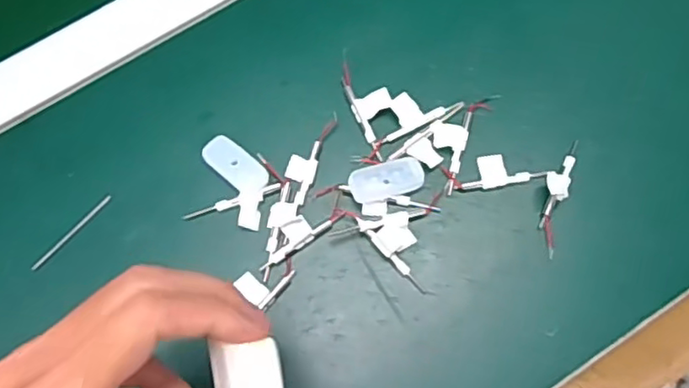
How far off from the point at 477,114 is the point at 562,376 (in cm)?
15.7

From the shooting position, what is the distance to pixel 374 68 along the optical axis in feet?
1.275

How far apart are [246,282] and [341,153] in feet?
0.304

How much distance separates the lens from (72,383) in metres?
0.192

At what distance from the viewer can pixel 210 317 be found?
0.218m

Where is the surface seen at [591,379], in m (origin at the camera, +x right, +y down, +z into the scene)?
(0.135, 0.101, 0.348)

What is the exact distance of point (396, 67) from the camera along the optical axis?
390 mm

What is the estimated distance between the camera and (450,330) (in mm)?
350

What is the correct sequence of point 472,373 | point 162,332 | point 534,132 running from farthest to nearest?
point 534,132 > point 472,373 > point 162,332

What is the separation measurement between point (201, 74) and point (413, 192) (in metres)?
0.149

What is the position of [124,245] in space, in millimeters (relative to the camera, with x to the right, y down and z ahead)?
(-125, 29, 363)

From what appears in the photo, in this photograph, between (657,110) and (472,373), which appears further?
(657,110)

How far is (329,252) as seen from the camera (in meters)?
0.360

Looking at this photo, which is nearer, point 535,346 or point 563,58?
point 535,346

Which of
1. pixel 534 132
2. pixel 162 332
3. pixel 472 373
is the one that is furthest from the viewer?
pixel 534 132

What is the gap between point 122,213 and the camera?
0.369 meters

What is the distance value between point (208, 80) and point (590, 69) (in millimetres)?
237

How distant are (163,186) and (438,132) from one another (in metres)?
0.163

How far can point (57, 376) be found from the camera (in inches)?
7.63

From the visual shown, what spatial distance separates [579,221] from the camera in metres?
0.363

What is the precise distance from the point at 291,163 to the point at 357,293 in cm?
8.4

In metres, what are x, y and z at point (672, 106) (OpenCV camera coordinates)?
(0.204, -0.054, 0.395)

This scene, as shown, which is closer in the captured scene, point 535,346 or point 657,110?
point 535,346
